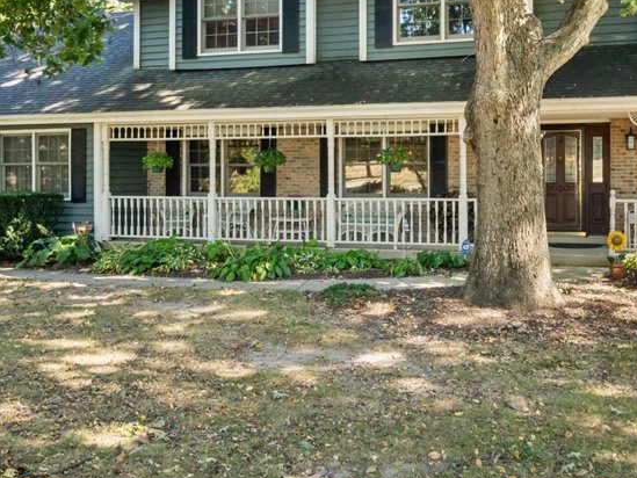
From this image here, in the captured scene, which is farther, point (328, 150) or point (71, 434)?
point (328, 150)

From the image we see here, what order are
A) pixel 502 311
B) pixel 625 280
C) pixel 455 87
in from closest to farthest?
pixel 502 311
pixel 625 280
pixel 455 87

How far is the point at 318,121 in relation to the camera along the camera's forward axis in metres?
12.9

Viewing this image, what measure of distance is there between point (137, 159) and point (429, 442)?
12748 mm

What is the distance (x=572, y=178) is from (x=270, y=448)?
34.2ft

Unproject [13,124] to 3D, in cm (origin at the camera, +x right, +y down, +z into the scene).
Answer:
(-628, -242, 1584)

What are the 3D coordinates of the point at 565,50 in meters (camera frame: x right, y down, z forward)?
(2.95, -2.25, 8.28)

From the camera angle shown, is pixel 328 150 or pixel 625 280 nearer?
pixel 625 280

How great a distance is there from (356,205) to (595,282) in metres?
4.81

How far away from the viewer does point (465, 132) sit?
8.93m

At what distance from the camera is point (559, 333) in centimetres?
737

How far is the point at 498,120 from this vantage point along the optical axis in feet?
27.1

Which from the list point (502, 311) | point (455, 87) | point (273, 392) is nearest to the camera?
point (273, 392)

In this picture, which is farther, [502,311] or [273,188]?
[273,188]

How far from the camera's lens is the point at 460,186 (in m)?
12.5

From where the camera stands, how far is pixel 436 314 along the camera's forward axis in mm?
8330

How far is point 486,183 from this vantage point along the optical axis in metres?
8.47

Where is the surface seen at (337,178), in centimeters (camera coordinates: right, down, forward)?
(42, -126, 1482)

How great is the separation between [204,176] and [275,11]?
3818 mm

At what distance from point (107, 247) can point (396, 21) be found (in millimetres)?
6882

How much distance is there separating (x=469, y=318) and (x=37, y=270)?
26.7 ft

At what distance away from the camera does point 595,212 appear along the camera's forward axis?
13182 millimetres

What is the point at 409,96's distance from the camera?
12039 mm
